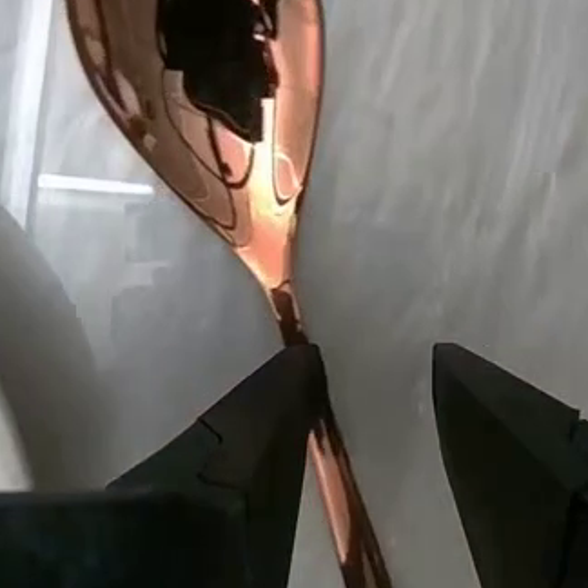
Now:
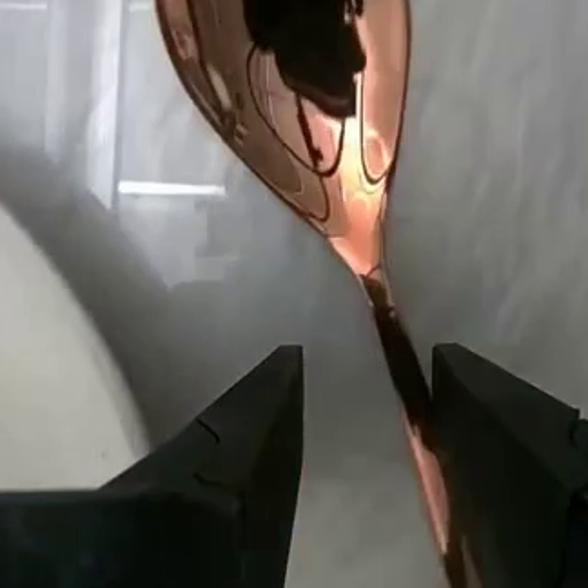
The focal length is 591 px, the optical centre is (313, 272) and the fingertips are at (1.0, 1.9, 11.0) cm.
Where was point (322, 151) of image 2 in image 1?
[231, 165]
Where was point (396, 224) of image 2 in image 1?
[305, 241]
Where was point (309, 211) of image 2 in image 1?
[215, 218]
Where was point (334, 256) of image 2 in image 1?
[241, 266]
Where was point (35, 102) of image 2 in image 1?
out of view
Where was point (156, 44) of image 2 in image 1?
[67, 42]
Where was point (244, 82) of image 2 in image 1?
[156, 90]
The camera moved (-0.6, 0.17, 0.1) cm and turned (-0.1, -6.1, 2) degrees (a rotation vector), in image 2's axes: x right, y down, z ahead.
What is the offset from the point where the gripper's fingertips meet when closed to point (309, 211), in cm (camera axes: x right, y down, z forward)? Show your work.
In image 1: (215, 218)
Lens distortion: small
Corrected for the turn = (215, 218) rotated by (0.1, 6.1, -2) degrees = (277, 220)
Disparity in x = 277 − 309 = -32 px
Pixels from centre = 277 − 313 = -36 px
Depth = (focal length × move right − pixels from centre × move ahead) / disparity = (591 × (-0.6) − (-36) × 0.1) / (-32) = (-354.6 − (-3.6)) / (-32) = -351 / (-32) = 11.0 cm
Right of the camera = (x − centre x) × depth / focal length = (309 − 313) × 11.0 / 591 = -0.1 cm
Down from the camera = (y − centre y) × depth / focal length = (211 − 272) × 11.0 / 591 = -1.1 cm
From the fingertips = (right, down, depth) − fingertips = (-0.1, -1.1, 11.0) − (1.0, 1.9, 11.0) = (-1.1, -3.0, 0.0) cm
Between the fingers? no
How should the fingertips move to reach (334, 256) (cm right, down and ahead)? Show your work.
In image 1: (241, 266)
Lens distortion: small
Corrected for the turn = (241, 266) rotated by (0.1, 6.1, -2) degrees = (304, 266)
Disparity in x = 304 − 334 = -30 px
Pixels from centre = 304 − 313 = -9 px
Depth = (focal length × move right − pixels from centre × move ahead) / disparity = (591 × (-0.6) − (-9) × 0.1) / (-30) = (-354.6 − (-0.9)) / (-30) = -353.7 / (-30) = 11.8 cm
Right of the camera = (x − centre x) × depth / focal length = (334 − 313) × 11.8 / 591 = 0.4 cm
Down from the camera = (y − centre y) × depth / focal length = (256 − 272) × 11.8 / 591 = -0.3 cm
From the fingertips = (right, down, depth) − fingertips = (0.4, -0.3, 11.8) − (1.0, 1.9, 11.0) = (-0.6, -2.2, 0.8) cm
Between the fingers? no
